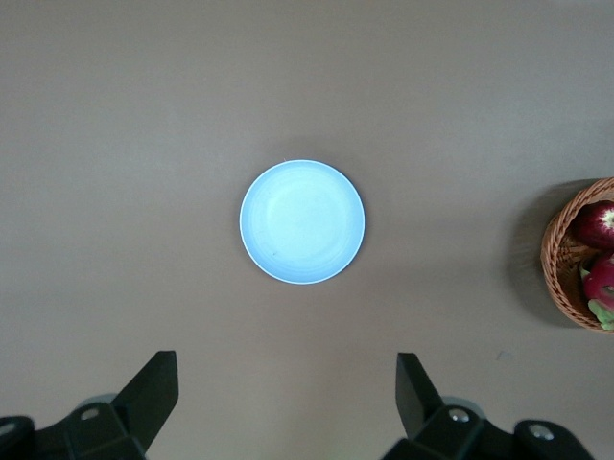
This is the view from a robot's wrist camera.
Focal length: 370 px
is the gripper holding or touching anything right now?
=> No, the gripper's jaws are open and empty.
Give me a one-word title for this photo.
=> Tabletop
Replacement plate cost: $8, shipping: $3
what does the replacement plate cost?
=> The replacement plate costs $8.
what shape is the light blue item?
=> It's round.
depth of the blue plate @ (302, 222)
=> The camera is 0.609 m from the blue plate @ (302, 222).
